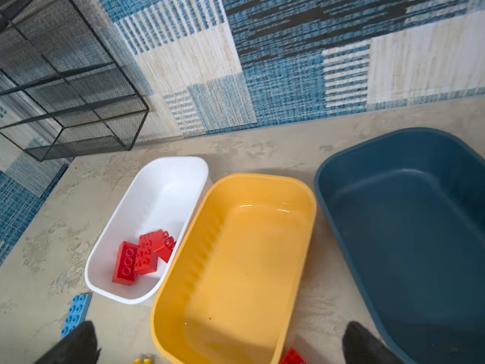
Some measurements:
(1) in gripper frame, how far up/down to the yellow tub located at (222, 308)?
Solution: Down by 19.3cm
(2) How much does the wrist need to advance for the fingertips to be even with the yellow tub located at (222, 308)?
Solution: 18.1cm
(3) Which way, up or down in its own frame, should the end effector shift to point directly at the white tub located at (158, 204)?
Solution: Down
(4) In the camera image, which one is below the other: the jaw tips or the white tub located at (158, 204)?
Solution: The jaw tips
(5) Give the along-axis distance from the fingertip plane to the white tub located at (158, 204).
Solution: 39.0cm
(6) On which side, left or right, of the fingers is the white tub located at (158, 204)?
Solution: Left
